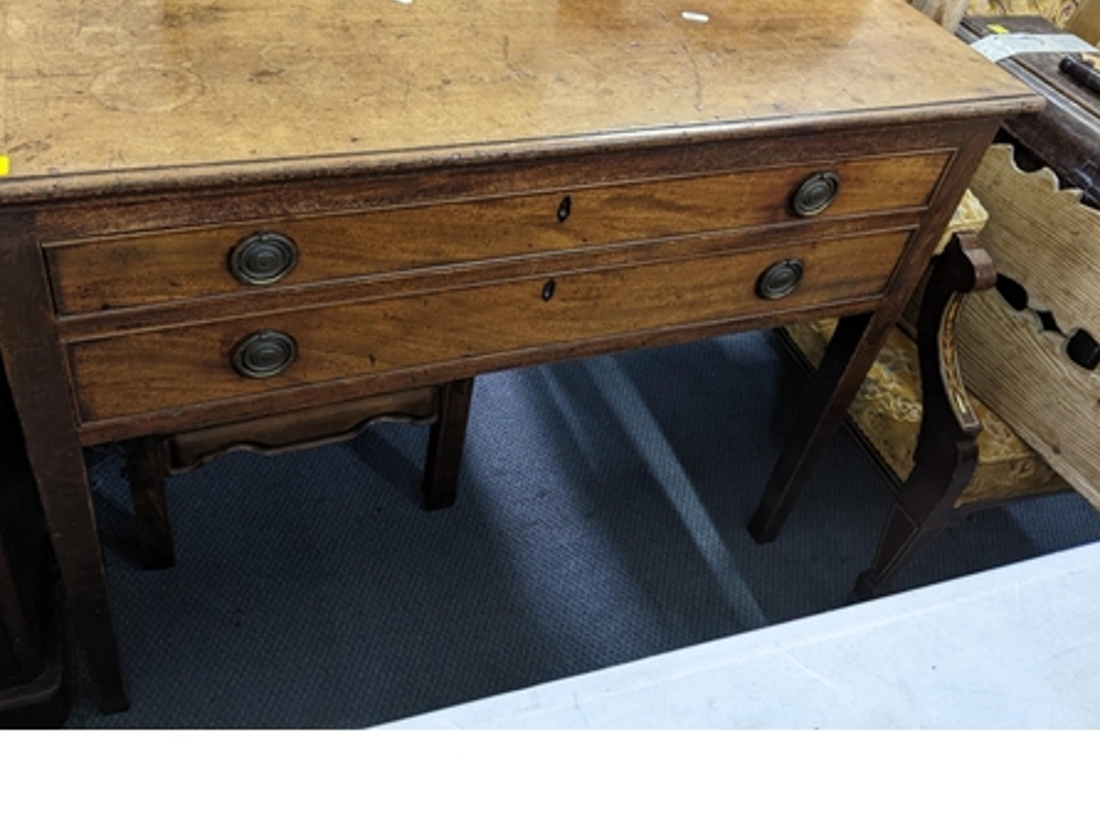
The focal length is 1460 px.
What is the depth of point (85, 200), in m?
1.211
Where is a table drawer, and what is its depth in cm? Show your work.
Location: (469, 228)
Edges: (55, 279), (935, 176)
Apparent span = √((935 − 55)² + (279 − 176)²) = 886 px
Physical span ≈ 83.1 cm
Depth = focal length × physical span / apparent span = 1460 × 83.1 / 886 = 136.9 cm
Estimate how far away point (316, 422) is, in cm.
175.1
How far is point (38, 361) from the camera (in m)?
1.291
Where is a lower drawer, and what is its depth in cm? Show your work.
Location: (467, 326)
Edges: (75, 378), (896, 260)
Apparent span = √((896 − 75)² + (378 − 260)²) = 829 px
Physical span ≈ 82.6 cm
Depth = focal length × physical span / apparent span = 1460 × 82.6 / 829 = 145.5 cm
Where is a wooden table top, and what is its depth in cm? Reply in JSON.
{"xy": [393, 40], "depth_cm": 141.5}
